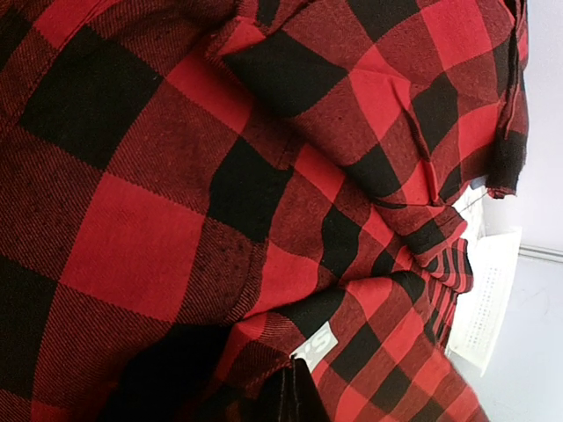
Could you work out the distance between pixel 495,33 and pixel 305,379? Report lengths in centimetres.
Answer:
roughly 20.7 cm
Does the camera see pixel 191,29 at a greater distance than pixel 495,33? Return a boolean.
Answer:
false
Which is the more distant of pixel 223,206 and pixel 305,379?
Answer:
pixel 223,206
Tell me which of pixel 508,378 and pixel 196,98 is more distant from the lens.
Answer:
pixel 508,378
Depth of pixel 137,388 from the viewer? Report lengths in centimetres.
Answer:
roughly 8.5 cm
